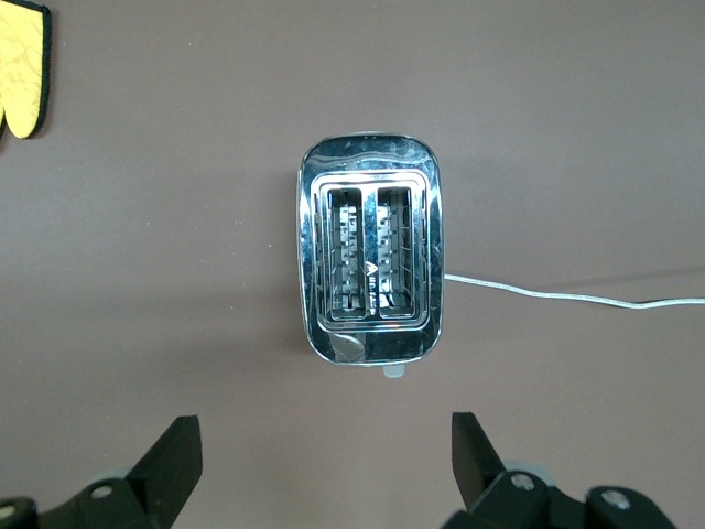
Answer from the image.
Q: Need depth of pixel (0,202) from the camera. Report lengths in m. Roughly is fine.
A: Its depth is about 0.62 m.
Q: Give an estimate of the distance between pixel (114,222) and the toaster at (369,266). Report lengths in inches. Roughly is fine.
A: Just about 16 in.
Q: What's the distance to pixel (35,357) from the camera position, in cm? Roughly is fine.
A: It's about 64 cm away.
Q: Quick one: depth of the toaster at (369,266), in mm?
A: I'd say 453 mm.
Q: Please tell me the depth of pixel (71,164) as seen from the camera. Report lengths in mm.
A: Estimated at 612 mm.
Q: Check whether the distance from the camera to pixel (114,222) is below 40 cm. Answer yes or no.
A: No
